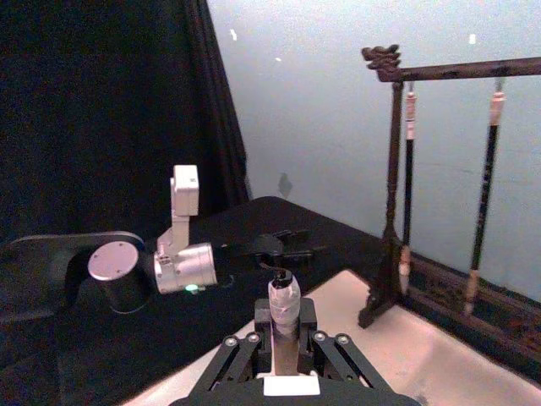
Which is the more faraway one, the surface at x=176, y=130 or the surface at x=162, y=245?
(1) the surface at x=162, y=245
(2) the surface at x=176, y=130
=> 2
Measure how far the surface at x=176, y=130 and the surface at x=178, y=300 are from each other.
(1) 6.8 cm
(2) 27.0 cm
(3) 53.9 cm
(4) 13.6 cm
=> 3
So how far away from us is the surface at x=274, y=116 in this picture?
(1) 86.3 cm
(2) 23.4 cm
(3) 45.0 cm
=> 1
